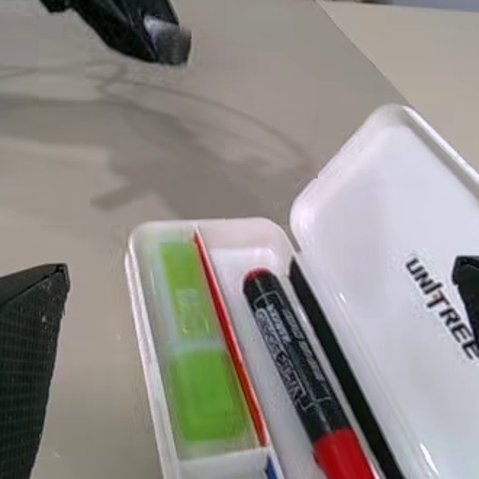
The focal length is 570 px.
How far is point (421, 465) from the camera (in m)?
0.226
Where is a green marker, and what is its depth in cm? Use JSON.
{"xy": [206, 401], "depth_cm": 23.4}
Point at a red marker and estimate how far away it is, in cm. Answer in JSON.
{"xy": [338, 455], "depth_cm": 21.7}
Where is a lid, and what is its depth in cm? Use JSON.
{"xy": [396, 205], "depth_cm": 26.3}
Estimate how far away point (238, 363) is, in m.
0.247
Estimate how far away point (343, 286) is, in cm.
27.9
